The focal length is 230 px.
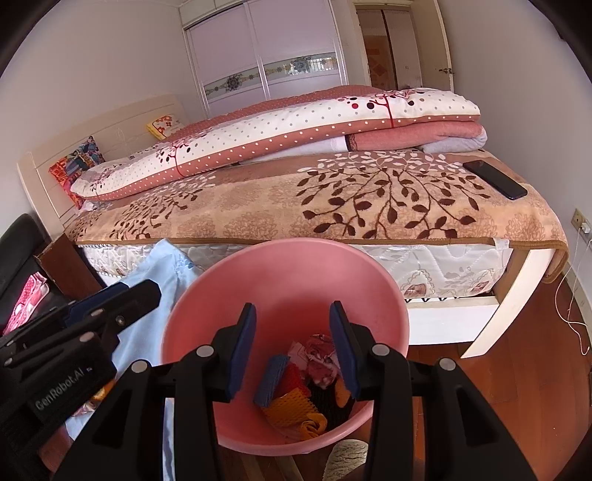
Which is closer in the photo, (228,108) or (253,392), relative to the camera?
(253,392)

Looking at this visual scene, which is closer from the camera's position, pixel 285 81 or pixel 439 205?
pixel 439 205

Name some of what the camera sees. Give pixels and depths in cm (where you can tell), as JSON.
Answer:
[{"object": "phone", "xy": [494, 179]}, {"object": "bucket", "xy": [288, 269], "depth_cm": 28.2}, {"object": "bed", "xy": [332, 207], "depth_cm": 35.3}]

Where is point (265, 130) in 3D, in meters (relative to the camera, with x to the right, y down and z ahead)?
(-0.071, -0.295, 0.496)

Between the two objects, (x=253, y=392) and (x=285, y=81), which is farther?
(x=285, y=81)

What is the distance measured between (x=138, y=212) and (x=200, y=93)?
255.4 centimetres

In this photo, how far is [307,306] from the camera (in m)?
0.310

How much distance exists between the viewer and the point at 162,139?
1.547 metres

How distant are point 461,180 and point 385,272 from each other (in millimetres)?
307

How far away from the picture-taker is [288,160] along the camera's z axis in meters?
0.530

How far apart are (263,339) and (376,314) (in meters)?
0.181

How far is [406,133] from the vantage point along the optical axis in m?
0.430

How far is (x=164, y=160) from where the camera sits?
2.025 feet

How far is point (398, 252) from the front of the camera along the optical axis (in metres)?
0.341

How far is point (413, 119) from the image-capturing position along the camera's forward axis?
0.393 m

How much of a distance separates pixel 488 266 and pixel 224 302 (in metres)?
0.455

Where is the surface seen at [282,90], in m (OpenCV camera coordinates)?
(-0.128, -1.756, 2.044)

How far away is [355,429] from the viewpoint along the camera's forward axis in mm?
103
